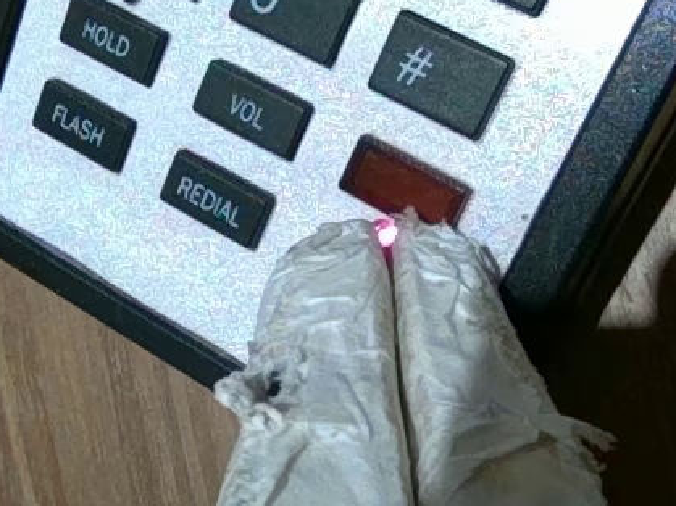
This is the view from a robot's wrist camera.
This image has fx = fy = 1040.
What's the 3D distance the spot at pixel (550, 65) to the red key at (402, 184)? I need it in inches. Best guess: 0.9 in.
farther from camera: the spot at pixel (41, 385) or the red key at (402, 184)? The spot at pixel (41, 385) sits farther back.
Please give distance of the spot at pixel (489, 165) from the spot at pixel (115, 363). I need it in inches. Looks like 3.3 in.
